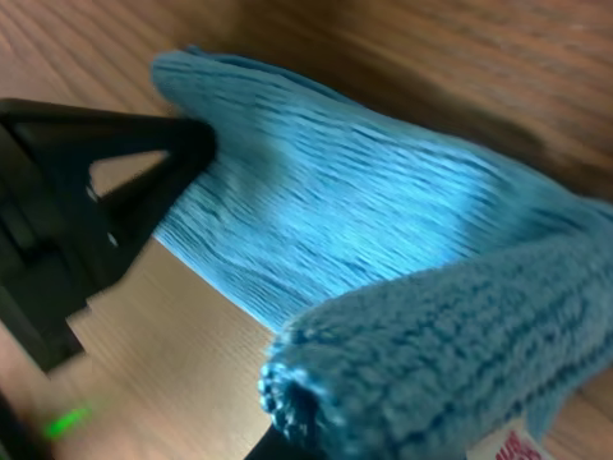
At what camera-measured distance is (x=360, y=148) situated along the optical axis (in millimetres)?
151

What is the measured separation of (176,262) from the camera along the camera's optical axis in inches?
9.64

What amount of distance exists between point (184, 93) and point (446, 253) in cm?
13.8

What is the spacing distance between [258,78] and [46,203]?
8.9cm

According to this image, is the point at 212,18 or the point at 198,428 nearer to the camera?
the point at 212,18

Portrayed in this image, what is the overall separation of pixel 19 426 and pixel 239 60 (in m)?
0.507

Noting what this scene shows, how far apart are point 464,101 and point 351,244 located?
67 millimetres

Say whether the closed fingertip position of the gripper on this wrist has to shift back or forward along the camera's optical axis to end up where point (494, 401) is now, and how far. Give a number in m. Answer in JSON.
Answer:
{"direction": "back", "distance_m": 0.022}

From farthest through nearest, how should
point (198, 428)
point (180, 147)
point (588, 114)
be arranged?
point (198, 428), point (180, 147), point (588, 114)

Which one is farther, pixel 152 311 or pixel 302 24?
pixel 152 311

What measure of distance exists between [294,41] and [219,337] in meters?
0.160

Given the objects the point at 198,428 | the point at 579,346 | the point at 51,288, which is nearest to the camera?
the point at 579,346

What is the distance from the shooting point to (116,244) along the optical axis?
169 mm

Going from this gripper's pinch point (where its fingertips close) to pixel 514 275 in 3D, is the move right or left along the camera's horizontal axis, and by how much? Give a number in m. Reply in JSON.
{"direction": "right", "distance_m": 0.041}

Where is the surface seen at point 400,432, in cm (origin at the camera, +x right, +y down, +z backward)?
(1.4, 2.9, -5.9)

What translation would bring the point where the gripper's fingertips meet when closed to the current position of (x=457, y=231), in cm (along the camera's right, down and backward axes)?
(4.6, -3.4, -4.5)

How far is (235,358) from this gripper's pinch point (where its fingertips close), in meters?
0.149

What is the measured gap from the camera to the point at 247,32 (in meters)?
0.179

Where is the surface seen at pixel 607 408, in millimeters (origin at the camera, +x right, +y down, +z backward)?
(98, 58, -128)

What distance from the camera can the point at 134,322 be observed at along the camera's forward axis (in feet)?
0.942

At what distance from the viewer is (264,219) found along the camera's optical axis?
0.188 metres

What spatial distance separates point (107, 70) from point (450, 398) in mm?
252

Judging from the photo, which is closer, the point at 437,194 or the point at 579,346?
the point at 579,346

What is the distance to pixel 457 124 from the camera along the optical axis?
0.136m

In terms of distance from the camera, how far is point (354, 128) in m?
0.150

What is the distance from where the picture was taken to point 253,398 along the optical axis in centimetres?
23.1

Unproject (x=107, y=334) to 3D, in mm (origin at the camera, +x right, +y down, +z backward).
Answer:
(-145, 77, -314)
